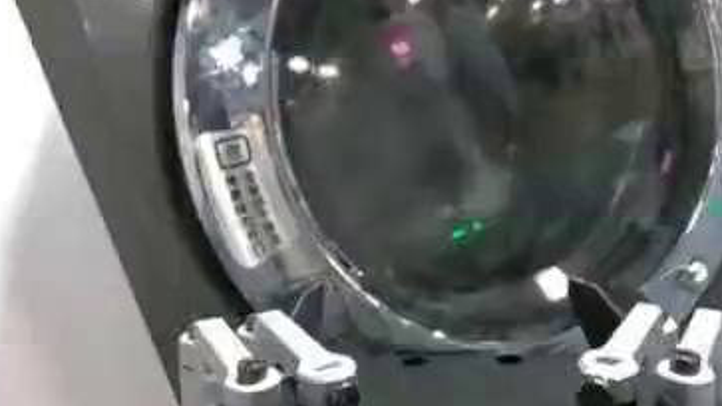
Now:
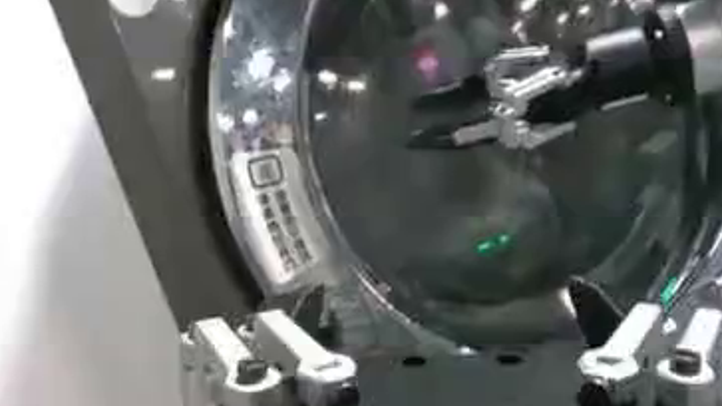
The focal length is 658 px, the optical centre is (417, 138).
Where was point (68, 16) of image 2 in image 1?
out of view
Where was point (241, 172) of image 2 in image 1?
[208, 152]
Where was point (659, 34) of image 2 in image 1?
moved
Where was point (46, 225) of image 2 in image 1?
[6, 217]
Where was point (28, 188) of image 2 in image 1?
out of view
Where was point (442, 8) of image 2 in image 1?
out of view
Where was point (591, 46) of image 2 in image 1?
moved
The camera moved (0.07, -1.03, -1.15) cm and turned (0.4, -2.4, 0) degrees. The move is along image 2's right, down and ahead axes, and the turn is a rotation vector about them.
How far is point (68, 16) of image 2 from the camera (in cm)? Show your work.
Same point in image 1: out of view, so can't triangulate
Estimated depth ≈ 50.4 cm
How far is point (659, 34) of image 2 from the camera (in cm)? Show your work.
Same point in image 1: it moved, so can't triangulate
Estimated depth ≈ 42.1 cm
